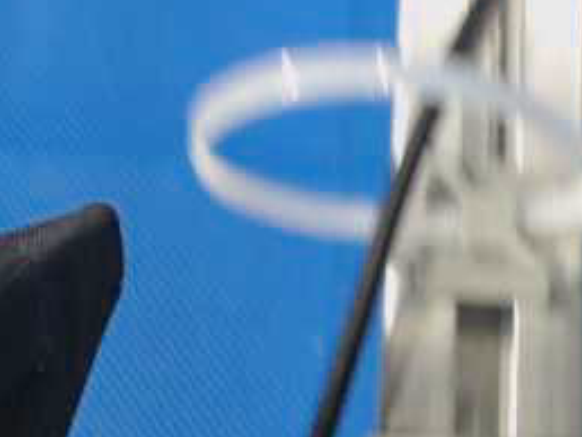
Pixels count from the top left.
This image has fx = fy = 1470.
### Can you estimate how far pixel (310,296) is from pixel (251,323)? (in cm)
Straight line: 1.1 centimeters.

### What distance separates pixel (159,244) from the camera? (in cm)
Close to 24.8 centimeters.

### Say the depth of pixel (371,390). (in cm)
Looks like 23.5 centimeters.

